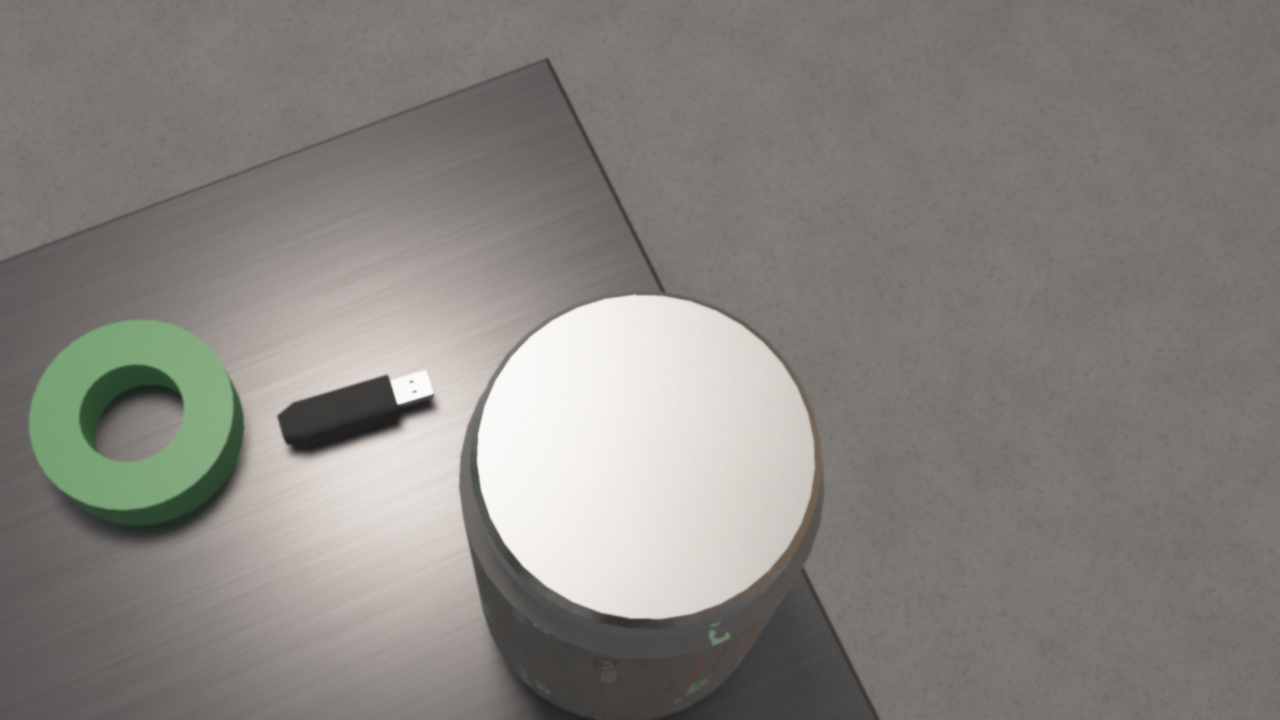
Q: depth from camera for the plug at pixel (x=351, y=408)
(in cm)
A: 49.8 cm
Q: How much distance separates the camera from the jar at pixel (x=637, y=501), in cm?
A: 36.2 cm
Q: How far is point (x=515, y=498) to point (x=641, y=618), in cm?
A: 4.0 cm
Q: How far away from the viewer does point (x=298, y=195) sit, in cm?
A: 53.7 cm
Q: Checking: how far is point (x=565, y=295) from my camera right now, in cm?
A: 52.9 cm
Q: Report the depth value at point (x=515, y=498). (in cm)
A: 36.0 cm
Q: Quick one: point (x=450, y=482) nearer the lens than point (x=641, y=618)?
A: no
